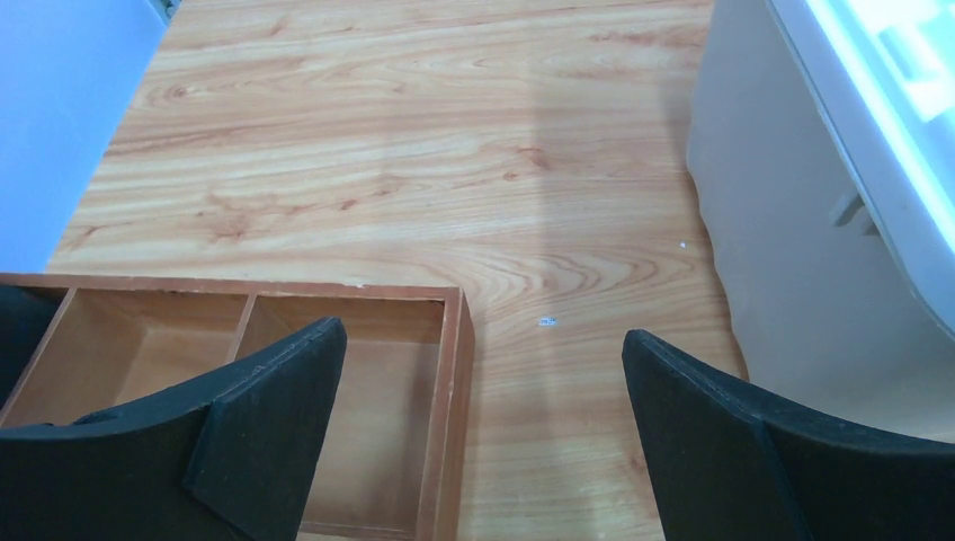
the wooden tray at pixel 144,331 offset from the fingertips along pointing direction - 2 inches
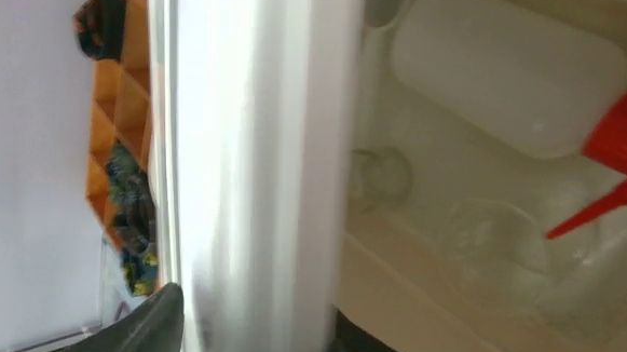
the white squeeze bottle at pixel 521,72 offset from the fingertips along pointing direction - 5 inches
